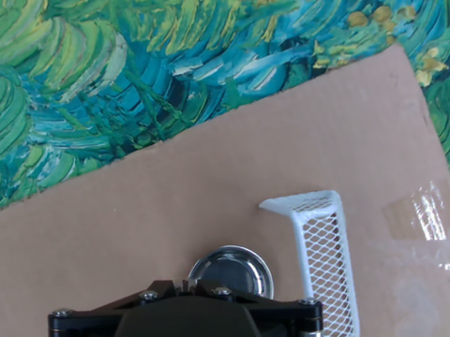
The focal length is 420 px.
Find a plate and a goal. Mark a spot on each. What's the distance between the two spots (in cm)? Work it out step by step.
Plate: pixel (232, 274), depth ≈ 29.5 cm
Goal: pixel (319, 245), depth ≈ 30.7 cm
Difference across the image ≈ 6.6 cm
Depth difference = 30.7 - 29.5 = 1.2 cm
Straight-line distance = √(difference across the image² + depth difference²) = √(6.6² + 1.2²) = 6.7 cm
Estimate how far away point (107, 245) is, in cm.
28.9
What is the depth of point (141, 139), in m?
0.295
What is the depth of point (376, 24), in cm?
32.2
